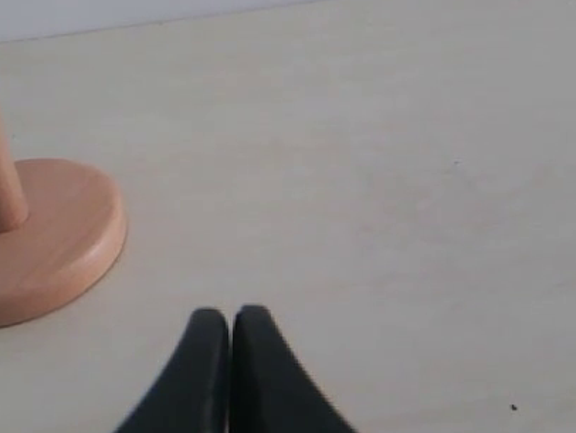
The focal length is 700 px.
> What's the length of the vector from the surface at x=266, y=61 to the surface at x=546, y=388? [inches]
Approximately 14.0 inches.
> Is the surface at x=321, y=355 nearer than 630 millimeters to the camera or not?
Yes.
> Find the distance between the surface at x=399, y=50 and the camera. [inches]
Approximately 23.0 inches.
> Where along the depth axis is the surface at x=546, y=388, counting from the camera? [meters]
Approximately 0.319 meters.
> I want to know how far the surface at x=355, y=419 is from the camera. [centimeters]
Approximately 30.9 centimeters.
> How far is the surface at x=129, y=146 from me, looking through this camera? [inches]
Approximately 19.1 inches.
